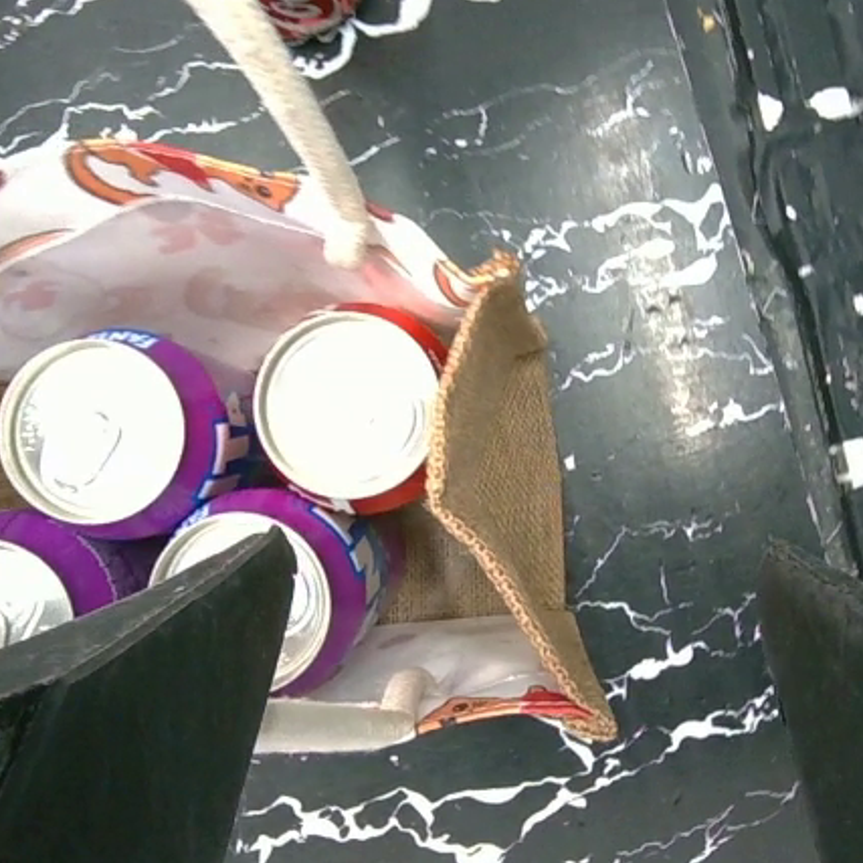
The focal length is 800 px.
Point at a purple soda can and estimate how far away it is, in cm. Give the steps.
Pixel: (124, 429)
Edges: (126, 330), (126, 538)
Span in the image = 538 - 330 = 208 px
True span ≈ 6.2 cm
Distance from the camera = focal length * true span / span in the image = 800 * 6.2 / 208 = 23.8 cm
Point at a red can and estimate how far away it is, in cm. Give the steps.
Pixel: (348, 382)
Edges: (329, 505), (362, 303)
Span in the image = sqrt((362 - 329)^2 + (505 - 303)^2) = 205 px
True span ≈ 5.9 cm
Distance from the camera = focal length * true span / span in the image = 800 * 5.9 / 205 = 23.0 cm
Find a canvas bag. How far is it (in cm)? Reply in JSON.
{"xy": [484, 631], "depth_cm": 29.9}
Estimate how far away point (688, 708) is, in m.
0.347
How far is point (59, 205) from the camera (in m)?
0.215
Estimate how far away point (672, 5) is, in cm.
34.5
